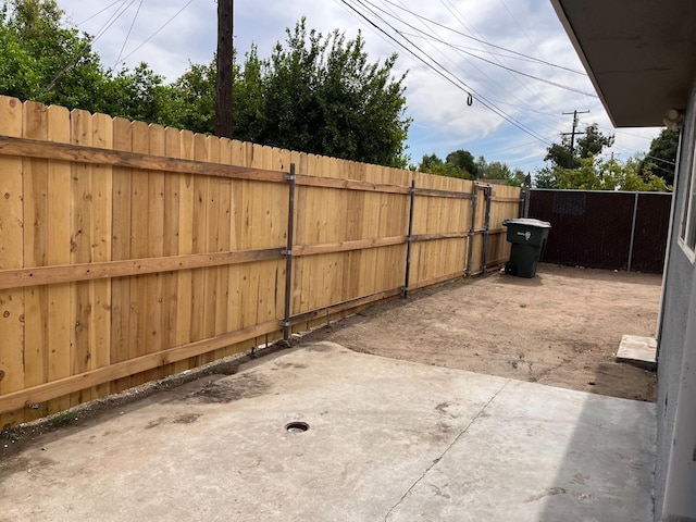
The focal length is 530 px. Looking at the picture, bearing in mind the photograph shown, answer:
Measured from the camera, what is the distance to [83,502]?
2506 millimetres

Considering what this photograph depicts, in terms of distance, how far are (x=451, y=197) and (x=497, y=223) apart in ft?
10.7

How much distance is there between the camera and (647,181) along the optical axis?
27484mm

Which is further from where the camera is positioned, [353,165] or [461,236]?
[461,236]

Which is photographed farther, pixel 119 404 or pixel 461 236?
pixel 461 236

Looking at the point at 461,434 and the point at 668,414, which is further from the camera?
the point at 461,434

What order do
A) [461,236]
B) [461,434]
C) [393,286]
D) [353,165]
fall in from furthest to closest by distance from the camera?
[461,236], [393,286], [353,165], [461,434]

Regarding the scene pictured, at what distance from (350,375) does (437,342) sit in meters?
1.77

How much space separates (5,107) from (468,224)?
9084 mm

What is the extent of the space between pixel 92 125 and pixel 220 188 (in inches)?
50.2

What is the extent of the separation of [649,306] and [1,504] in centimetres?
965

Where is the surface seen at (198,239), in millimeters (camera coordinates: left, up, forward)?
(1250, 177, 4395)

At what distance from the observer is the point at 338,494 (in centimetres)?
271

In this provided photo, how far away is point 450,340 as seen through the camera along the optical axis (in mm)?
6172

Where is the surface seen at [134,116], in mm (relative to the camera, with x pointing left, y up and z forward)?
(5748, 3876, 14141)

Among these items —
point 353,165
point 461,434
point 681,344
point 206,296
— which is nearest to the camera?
point 681,344

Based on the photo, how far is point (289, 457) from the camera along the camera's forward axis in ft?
10.1

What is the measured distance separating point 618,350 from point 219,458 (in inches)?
187

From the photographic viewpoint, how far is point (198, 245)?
4.40 meters

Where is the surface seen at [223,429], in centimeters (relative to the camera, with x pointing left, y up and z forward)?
(81, -109, 342)

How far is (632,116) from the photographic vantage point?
627cm

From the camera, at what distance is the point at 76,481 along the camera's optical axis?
8.86 ft

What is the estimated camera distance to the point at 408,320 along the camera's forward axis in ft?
23.3
